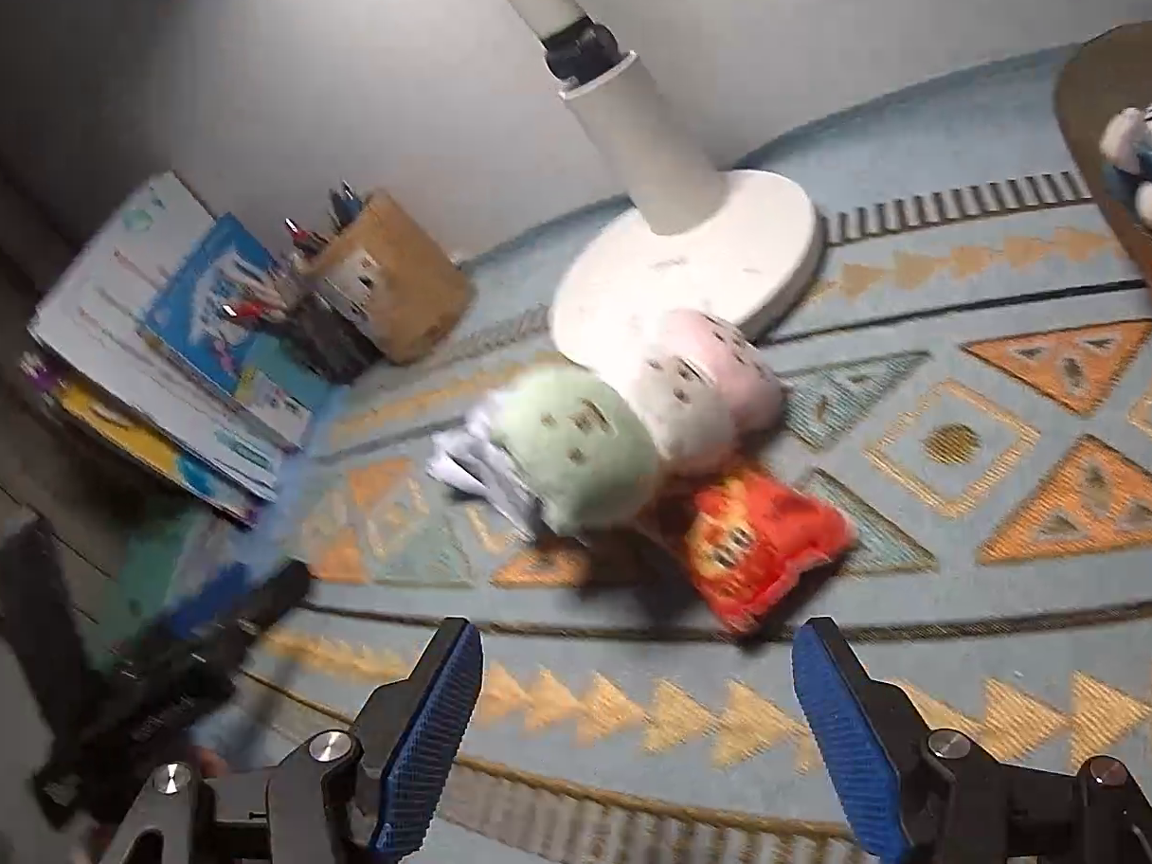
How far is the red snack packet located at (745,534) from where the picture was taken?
around 183 mm
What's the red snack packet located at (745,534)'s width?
around 45 mm
